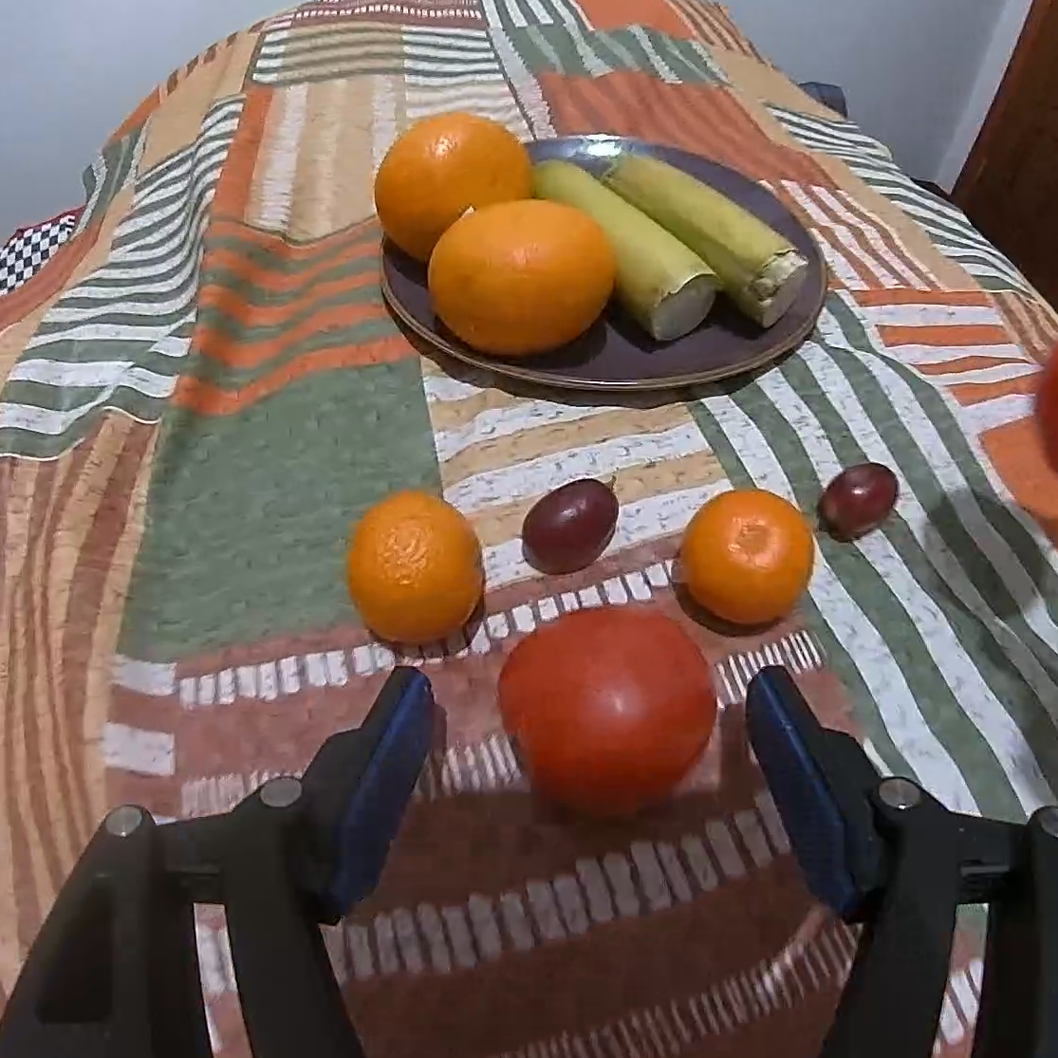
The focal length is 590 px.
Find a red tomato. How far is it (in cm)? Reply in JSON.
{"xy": [606, 707], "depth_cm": 10.6}
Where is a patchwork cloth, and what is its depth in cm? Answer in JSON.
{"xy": [259, 445], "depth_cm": 17.8}
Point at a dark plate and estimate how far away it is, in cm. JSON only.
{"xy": [686, 360], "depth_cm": 20.3}
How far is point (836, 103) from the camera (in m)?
1.087
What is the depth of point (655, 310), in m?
0.193
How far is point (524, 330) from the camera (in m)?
0.180
